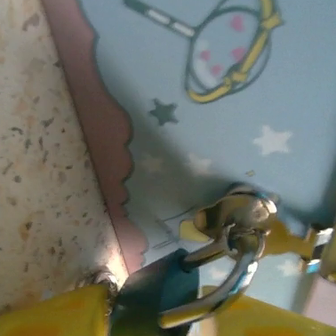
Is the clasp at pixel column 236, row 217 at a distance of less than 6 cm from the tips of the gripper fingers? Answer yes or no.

Yes

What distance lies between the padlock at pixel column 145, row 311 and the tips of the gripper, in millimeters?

9

